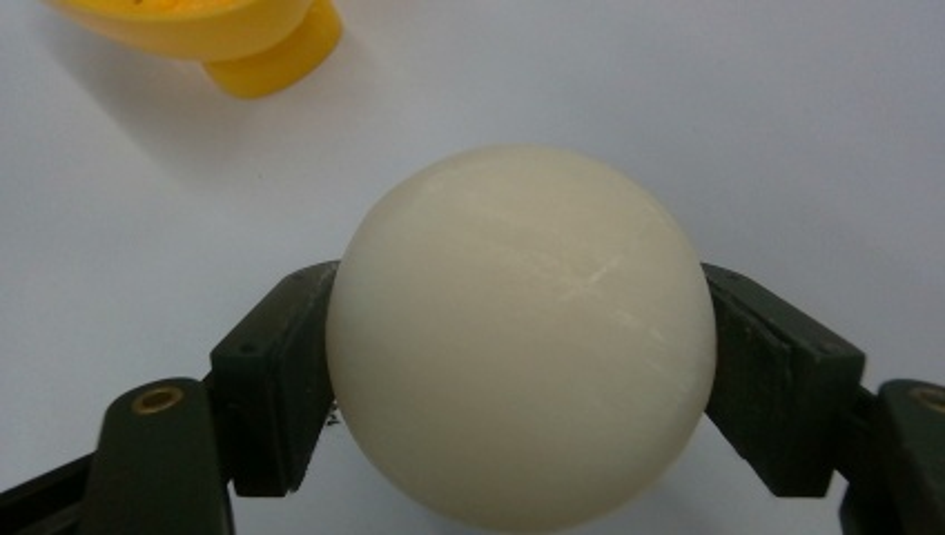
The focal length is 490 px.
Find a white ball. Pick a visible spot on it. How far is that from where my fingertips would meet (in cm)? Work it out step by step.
Where the fingertips would meet: at (510, 295), depth ~ 11.2 cm
White ball: at (522, 324), depth ~ 7.4 cm
Forward = object depth - fingertip depth = 7.4 - 11.2 = -3.8 cm
Right of the fingertips ~ -0.1 cm
Down from the fingertips ~ 0.2 cm
Straight-line distance = sqrt(forward**2 + right**2 + down**2) = sqrt((-3.8)**2 + (-0.1)**2 + 0.2**2) = 3.8 cm
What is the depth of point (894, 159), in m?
0.150
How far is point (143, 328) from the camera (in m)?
0.158
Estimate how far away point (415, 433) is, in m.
0.078
